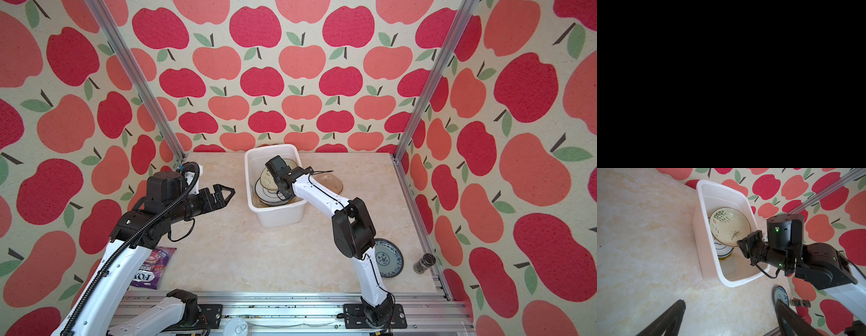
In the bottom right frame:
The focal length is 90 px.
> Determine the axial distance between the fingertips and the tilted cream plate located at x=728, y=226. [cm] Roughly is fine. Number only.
35
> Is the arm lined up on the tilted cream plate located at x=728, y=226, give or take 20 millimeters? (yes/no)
Yes.
